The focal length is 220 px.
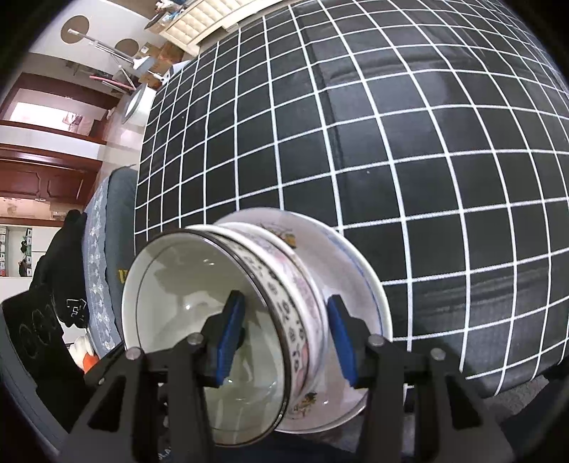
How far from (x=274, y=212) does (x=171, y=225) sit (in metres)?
0.18

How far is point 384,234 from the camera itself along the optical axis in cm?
14.6

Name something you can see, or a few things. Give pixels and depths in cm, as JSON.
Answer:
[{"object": "flowered bowl", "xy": [309, 296], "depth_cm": 10.7}, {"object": "grey cushioned chair", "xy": [107, 232], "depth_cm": 44.5}, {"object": "plate", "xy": [359, 264], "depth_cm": 13.8}]

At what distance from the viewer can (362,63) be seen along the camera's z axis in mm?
149

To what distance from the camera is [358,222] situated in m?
0.15

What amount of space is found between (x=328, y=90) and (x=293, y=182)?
98 millimetres

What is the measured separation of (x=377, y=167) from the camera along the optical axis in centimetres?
14.9

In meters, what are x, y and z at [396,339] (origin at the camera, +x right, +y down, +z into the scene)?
(0.084, 0.074, 0.136)

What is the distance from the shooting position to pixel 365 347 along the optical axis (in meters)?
0.07

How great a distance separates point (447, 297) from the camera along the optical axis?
121mm

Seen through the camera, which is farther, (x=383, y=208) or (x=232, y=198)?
(x=232, y=198)

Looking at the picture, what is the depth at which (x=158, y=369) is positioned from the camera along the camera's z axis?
0.06m

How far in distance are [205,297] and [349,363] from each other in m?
0.11

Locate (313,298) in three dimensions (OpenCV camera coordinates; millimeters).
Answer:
(15, 29, 108)

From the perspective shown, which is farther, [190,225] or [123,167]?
[123,167]

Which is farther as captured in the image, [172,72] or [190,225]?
[172,72]

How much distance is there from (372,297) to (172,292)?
5.38 inches

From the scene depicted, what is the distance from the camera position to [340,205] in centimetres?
16.2
